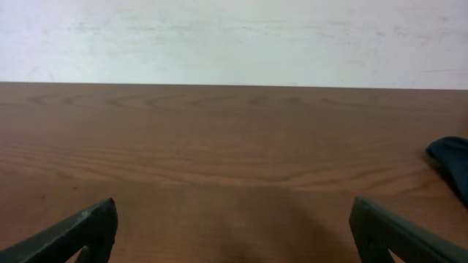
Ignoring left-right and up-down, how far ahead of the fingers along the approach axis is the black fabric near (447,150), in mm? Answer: roughly 212 millimetres
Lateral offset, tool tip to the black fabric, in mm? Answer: 294 millimetres to the right
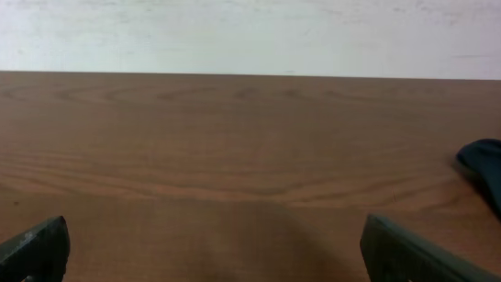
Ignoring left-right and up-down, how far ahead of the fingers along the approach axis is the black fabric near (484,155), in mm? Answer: roughly 212 millimetres
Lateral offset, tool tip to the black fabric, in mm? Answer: 294 millimetres to the right
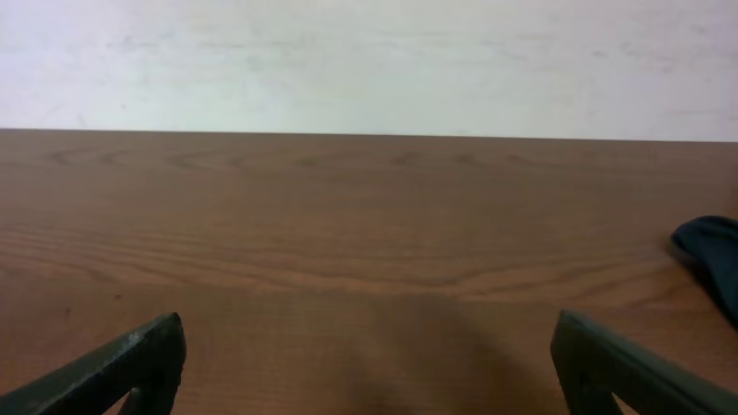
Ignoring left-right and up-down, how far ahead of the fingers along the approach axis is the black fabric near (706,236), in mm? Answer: roughly 212 millimetres
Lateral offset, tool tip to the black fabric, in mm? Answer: 294 millimetres to the right
